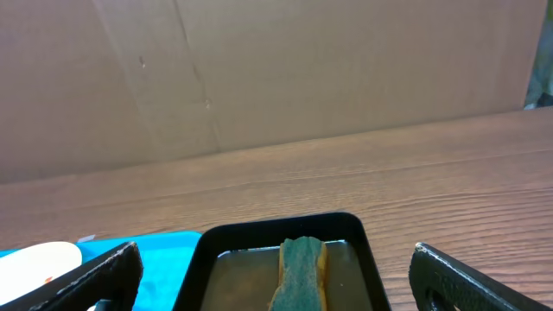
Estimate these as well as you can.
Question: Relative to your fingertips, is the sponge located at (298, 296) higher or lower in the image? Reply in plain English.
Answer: In the image, the sponge located at (298, 296) appears lower than the fingertips.

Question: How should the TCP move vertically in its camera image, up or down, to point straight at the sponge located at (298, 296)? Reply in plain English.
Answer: The gripper, to aim squarely at the sponge, must move in the image down.

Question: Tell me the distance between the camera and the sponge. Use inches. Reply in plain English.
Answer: Along the camera's viewing axis, the sponge is 9.9 inches out.

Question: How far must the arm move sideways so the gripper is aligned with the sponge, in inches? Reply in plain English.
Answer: In the left-right direction, the sponge is displaced from the claw by 0.8 inches to the right.

